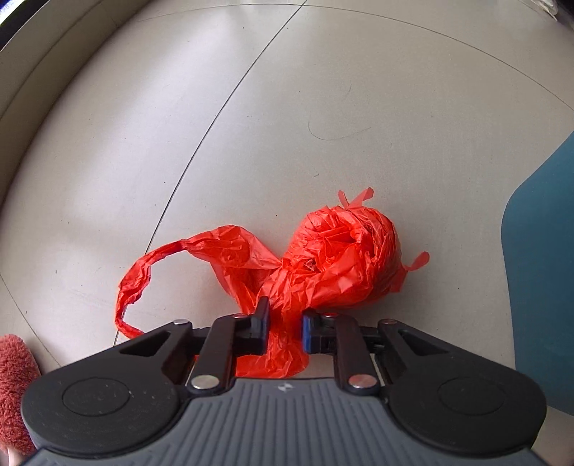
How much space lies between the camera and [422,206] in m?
0.205

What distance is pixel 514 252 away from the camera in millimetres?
143

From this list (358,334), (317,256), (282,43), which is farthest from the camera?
(282,43)

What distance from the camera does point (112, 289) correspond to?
9.00 inches

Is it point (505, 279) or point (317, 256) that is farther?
point (505, 279)

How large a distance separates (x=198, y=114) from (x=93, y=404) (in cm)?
28.4

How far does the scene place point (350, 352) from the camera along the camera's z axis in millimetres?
74

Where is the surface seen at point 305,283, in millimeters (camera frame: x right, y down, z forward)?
(10, 22, 130)

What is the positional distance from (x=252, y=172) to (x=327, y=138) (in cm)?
7.5

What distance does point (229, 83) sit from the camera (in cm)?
26.7

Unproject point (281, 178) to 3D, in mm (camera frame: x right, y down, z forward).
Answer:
(-3, -51, 228)

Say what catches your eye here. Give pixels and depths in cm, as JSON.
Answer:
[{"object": "pale tiled floor", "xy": [250, 125], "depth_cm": 24.7}, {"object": "crumpled red plastic bag", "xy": [323, 261], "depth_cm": 13.6}]

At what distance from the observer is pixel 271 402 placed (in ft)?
0.174

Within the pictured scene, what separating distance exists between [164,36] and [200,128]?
27.1cm

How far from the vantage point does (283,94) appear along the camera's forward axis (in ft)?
0.826

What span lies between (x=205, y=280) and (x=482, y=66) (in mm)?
428

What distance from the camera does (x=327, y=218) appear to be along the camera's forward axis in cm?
14.3

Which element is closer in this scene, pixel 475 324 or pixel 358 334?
pixel 358 334
